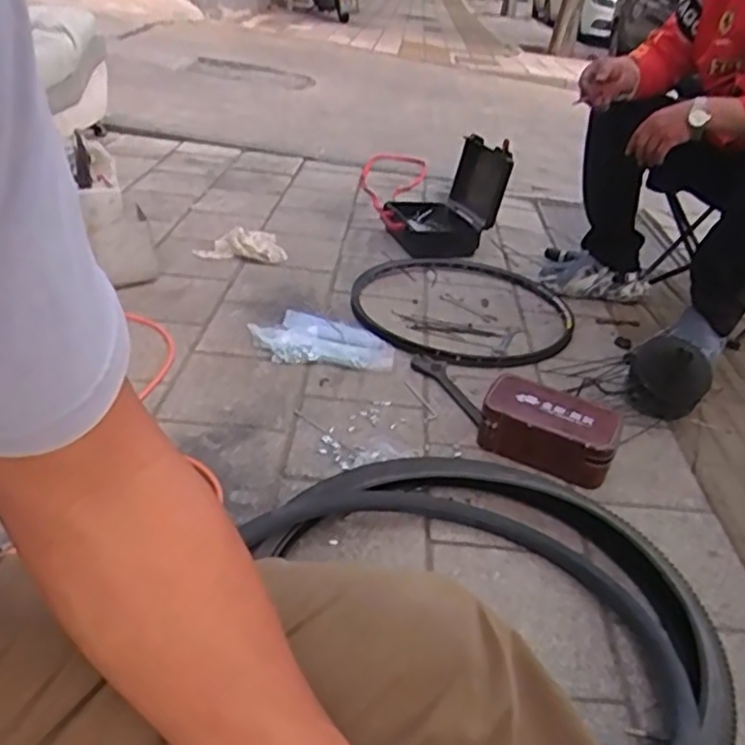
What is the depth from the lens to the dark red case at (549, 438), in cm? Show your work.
Edge pixels: (483, 402), (615, 454)
Physical size across the line of sight ≈ 25.4 cm
Size in the image = √((615 - 483)² + (454 - 402)²) = 142 px
Focal length ≈ 690 px
Distance from the camera = focal length × physical size / size in the image = 690 × 25.4 / 142 = 123.4 cm
